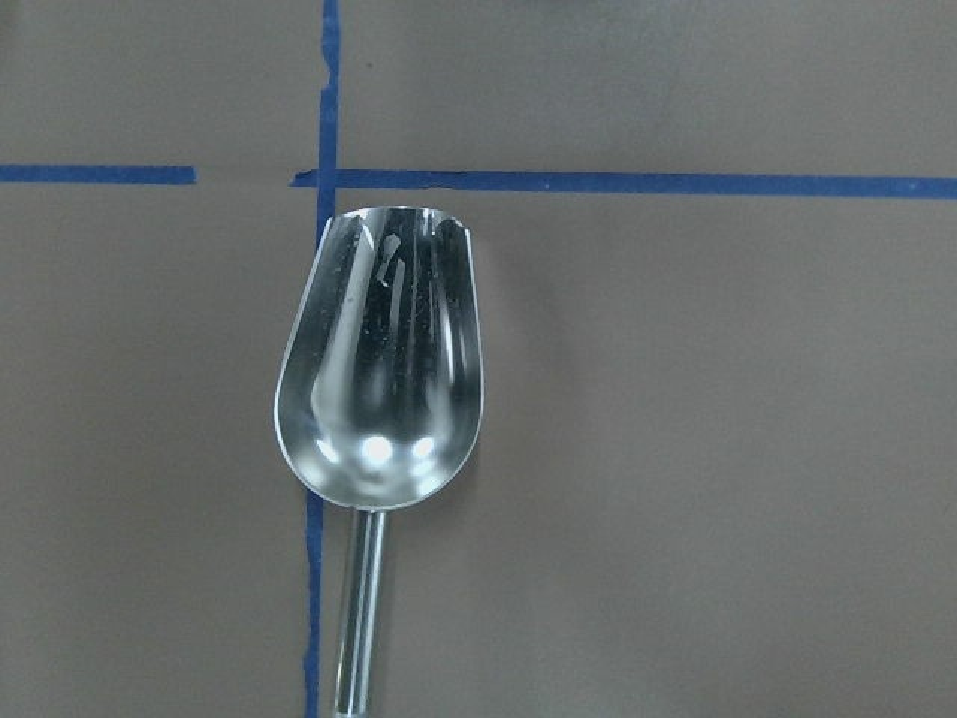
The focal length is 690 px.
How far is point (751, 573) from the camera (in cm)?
34.3
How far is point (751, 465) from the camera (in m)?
0.341
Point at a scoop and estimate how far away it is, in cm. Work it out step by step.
Location: (377, 412)
Opposite edges: (287, 462), (464, 462)
Apparent size = 464 − 287 = 177 px
Physical size ≈ 8.3 cm
Distance from the camera = focal length × physical size ÷ apparent size = 690 × 8.3 ÷ 177 = 32.4 cm
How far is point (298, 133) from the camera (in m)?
0.358
